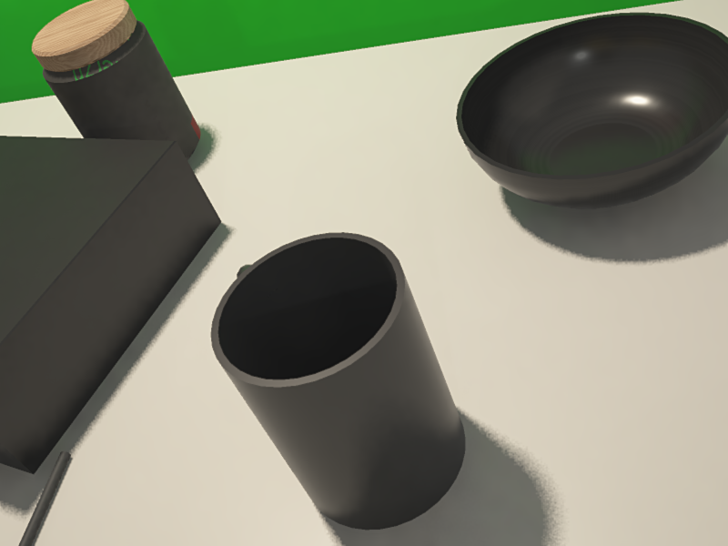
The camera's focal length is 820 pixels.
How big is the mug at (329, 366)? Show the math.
Physical span ≈ 12.4 cm
Edges: (283, 246), (392, 526)
Span in pixels = √((392 − 283)² + (526 − 246)²) = 300 px
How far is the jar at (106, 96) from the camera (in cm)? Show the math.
Physical span ≈ 7.3 cm
Edges: (69, 116), (165, 65)
Span in pixels = √((165 − 69)² + (116 − 65)²) = 109 px
Depth = focal length × physical span ÷ span in pixels = 820 × 7.3 ÷ 109 = 54.9 cm
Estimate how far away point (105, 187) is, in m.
0.48
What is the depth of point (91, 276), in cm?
44.5
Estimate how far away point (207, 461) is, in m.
0.40
